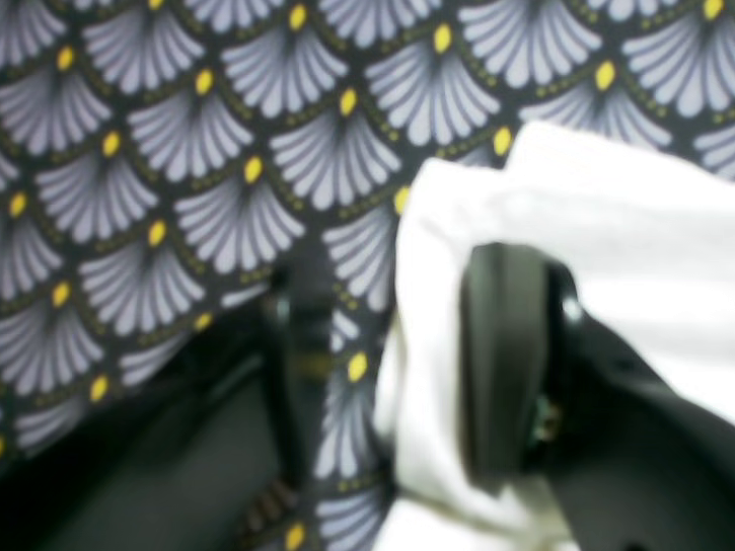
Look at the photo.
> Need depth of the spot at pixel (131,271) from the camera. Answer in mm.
Somewhere near 130 millimetres.
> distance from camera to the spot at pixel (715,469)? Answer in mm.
Depth: 57 millimetres.
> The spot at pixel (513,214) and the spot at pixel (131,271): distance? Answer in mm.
Around 87 millimetres, point to point.
